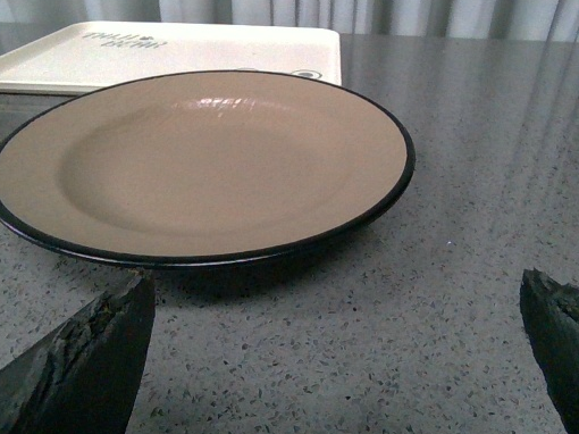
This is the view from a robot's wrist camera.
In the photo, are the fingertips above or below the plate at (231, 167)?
Below
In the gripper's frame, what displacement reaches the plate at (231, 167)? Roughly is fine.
Left 0.05 m, then down 0.07 m, then forward 0.18 m
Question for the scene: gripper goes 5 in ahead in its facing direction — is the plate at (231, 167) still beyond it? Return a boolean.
True
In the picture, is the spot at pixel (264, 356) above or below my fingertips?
Below
